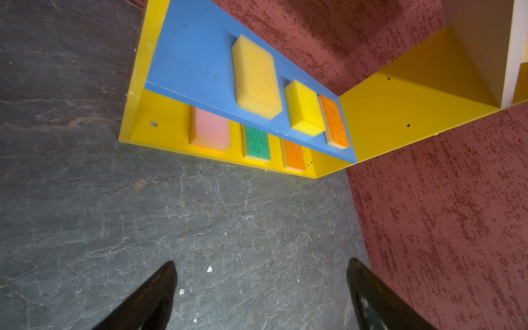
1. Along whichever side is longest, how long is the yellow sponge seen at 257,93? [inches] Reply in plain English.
Taking its longest dimension, the yellow sponge seen at 257,93 measures about 4.6 in.
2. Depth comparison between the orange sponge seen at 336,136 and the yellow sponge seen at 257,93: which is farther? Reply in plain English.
As for the orange sponge seen at 336,136 and the yellow sponge seen at 257,93, the farther away is the orange sponge.
